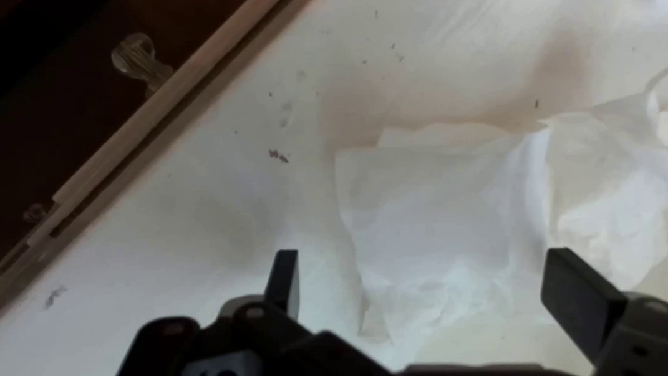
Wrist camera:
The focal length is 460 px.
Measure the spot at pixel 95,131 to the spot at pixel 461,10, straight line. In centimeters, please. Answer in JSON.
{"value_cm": 91.1}
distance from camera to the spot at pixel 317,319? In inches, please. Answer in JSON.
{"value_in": 7.3}
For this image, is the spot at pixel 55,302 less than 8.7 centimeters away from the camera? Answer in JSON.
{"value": false}
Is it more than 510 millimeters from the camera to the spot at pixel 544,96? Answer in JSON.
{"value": false}
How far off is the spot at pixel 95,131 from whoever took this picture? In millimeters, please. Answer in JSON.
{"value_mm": 926}
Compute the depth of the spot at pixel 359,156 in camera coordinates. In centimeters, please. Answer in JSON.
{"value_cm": 17.6}
